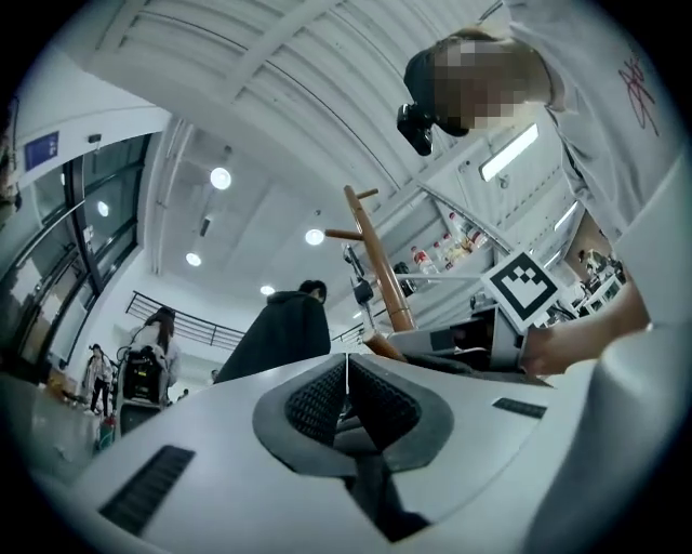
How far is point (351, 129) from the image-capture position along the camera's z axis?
1.200 metres

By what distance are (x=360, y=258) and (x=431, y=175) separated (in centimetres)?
139.3

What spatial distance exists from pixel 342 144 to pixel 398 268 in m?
1.351

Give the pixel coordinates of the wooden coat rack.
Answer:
(382,266)

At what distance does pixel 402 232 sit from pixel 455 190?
1.704 m

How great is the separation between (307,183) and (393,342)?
1.476 m

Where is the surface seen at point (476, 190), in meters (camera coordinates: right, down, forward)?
(1.867, -1.226, 1.818)

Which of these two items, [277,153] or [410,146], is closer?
[277,153]

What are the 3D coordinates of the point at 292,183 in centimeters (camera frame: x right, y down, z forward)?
(-45.9, -80.3, 126.4)

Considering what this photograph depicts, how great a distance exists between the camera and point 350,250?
0.933m

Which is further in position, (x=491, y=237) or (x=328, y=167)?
(x=328, y=167)

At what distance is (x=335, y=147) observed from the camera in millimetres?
1299

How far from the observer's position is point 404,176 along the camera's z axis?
1.618 metres

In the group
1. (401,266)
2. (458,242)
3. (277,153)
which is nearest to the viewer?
(458,242)

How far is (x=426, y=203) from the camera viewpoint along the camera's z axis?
2.564 feet

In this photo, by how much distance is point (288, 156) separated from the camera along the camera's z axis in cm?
109.0

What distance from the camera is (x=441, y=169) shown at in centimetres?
143.3

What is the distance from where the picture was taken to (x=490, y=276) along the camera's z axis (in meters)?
0.398
